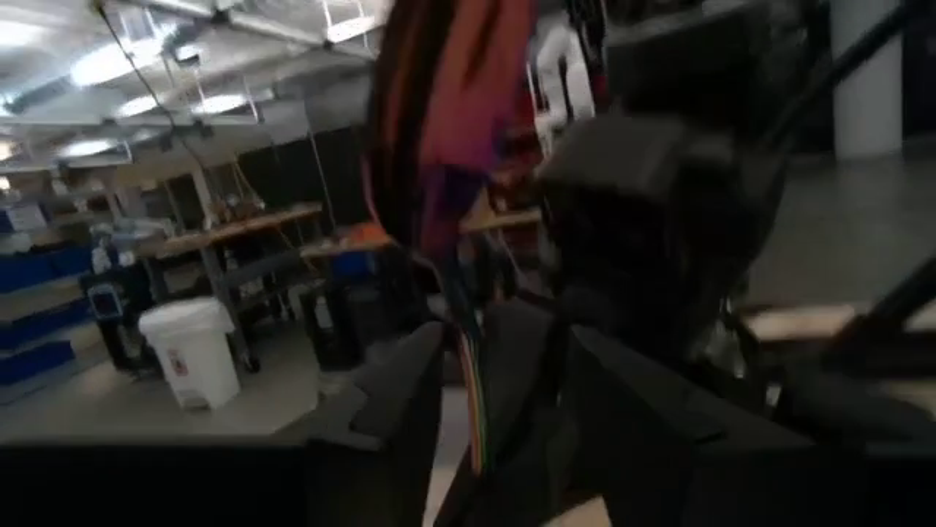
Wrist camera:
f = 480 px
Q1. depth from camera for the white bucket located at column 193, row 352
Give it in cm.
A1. The white bucket located at column 193, row 352 sits about 273.9 cm away.

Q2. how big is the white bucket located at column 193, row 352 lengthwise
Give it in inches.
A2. Somewhere around 26.8 in.

